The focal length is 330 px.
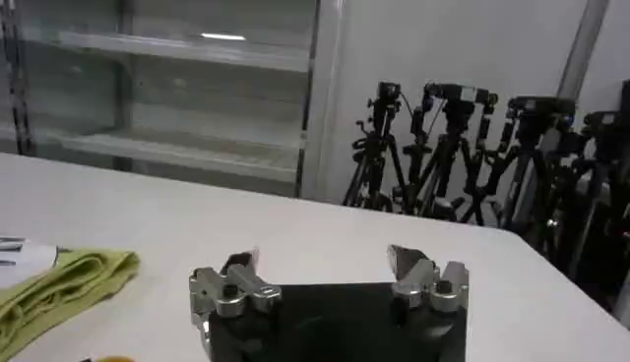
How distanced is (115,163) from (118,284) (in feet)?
4.713

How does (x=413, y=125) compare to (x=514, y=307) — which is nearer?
(x=514, y=307)

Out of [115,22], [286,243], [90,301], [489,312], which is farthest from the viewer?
[115,22]

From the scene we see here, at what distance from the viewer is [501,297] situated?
0.409m

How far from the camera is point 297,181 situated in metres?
1.000

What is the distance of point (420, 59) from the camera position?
4.909 feet

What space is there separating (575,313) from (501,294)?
0.274ft

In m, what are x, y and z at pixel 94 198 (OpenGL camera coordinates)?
(-0.383, -0.019, -0.552)

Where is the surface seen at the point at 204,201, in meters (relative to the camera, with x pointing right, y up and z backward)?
(-0.209, -0.025, -0.594)

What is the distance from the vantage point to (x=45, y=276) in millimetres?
310

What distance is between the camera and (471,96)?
113.4 cm

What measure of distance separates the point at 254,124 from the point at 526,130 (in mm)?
1074

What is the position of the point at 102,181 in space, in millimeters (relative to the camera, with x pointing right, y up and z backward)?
(-424, 11, -634)

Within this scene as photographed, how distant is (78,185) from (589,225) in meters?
1.464

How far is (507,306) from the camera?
39.1 cm

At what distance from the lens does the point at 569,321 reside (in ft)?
1.241

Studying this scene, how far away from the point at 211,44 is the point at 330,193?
2.861 ft

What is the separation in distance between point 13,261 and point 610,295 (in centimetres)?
169.4

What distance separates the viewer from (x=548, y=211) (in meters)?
1.079

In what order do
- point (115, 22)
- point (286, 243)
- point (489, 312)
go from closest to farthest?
point (489, 312) → point (286, 243) → point (115, 22)

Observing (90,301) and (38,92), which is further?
(38,92)

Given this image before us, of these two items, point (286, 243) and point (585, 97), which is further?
point (585, 97)

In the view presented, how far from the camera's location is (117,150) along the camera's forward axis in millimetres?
1179
